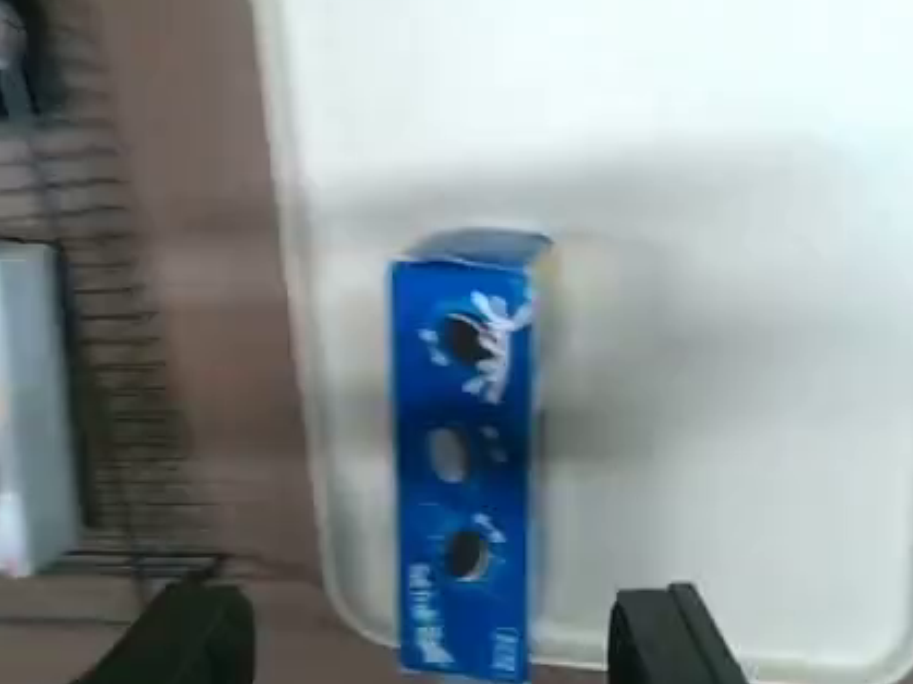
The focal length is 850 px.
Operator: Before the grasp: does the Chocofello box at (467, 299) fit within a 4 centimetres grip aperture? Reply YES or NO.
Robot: NO
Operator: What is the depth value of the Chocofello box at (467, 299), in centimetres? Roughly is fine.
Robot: 30 centimetres
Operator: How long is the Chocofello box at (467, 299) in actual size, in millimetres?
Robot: 184 millimetres
